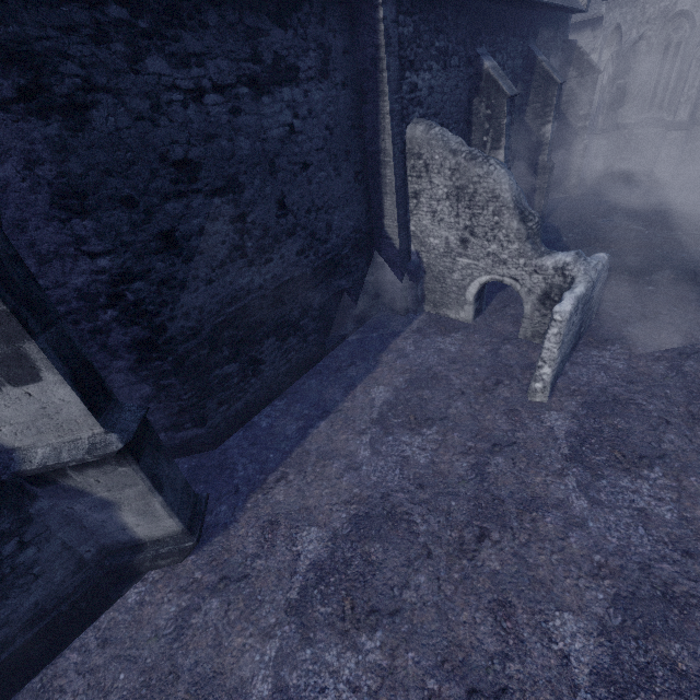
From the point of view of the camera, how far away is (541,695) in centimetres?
354

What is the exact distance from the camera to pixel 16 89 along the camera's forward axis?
3709mm

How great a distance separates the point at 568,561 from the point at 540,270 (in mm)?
5424

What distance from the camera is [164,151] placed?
16.1 feet

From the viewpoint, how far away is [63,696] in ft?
13.5

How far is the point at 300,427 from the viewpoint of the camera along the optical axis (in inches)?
280

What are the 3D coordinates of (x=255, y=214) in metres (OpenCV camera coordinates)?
(-1.70, -2.42, 6.27)

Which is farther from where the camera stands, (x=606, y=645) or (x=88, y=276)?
(x=88, y=276)

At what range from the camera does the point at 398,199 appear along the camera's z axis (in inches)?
331

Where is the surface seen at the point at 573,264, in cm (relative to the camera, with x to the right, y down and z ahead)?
(448, -172, 700)

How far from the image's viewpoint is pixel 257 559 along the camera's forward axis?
5.07 metres

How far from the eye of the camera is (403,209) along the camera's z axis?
8.65m

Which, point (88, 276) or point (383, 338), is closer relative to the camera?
point (88, 276)

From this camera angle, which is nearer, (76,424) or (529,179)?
(76,424)

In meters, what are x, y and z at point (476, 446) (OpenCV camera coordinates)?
(2.20, 1.69, 6.10)

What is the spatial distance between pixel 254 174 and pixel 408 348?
5.12 meters

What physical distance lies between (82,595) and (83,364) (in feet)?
10.9

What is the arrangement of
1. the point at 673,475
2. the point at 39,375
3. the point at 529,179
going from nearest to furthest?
the point at 39,375 < the point at 673,475 < the point at 529,179

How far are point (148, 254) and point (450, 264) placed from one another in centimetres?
667

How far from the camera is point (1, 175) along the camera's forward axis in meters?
4.07

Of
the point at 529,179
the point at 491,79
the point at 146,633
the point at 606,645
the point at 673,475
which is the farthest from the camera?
the point at 529,179

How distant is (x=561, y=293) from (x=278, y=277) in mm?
5825

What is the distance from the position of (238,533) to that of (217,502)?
782mm
